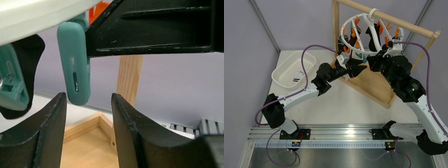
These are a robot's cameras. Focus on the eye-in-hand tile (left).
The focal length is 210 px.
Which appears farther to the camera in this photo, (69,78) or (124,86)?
(124,86)

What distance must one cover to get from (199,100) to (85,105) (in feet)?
1.241

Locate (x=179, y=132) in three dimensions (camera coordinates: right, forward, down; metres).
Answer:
(0.210, 0.683, 0.152)

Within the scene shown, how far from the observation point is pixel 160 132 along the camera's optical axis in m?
0.084

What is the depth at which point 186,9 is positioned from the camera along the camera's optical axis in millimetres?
121

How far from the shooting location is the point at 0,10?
0.275 feet

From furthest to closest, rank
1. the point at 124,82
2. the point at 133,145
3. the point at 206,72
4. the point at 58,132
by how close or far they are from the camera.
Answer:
the point at 206,72
the point at 124,82
the point at 58,132
the point at 133,145

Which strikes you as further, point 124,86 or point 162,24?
point 124,86

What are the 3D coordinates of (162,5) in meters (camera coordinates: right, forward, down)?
(0.029, 0.123, -0.046)

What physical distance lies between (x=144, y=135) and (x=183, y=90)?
631mm

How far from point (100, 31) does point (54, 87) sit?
72.4 cm

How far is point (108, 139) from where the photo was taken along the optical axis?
1.982 ft

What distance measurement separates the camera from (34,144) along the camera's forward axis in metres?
0.066

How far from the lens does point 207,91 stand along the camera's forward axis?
2.156 ft

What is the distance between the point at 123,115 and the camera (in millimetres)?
105

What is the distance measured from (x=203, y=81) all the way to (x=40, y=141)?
640mm

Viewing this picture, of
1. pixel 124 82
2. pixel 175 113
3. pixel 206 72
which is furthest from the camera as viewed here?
pixel 175 113

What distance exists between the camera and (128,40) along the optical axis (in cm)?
12.8

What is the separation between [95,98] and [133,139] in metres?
0.697

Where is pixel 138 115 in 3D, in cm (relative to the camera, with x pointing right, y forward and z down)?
(1.3, 10.3, 1.5)

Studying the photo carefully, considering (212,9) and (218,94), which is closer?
(212,9)

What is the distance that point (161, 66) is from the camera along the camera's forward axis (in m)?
0.648

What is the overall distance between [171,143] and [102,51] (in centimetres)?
7.6
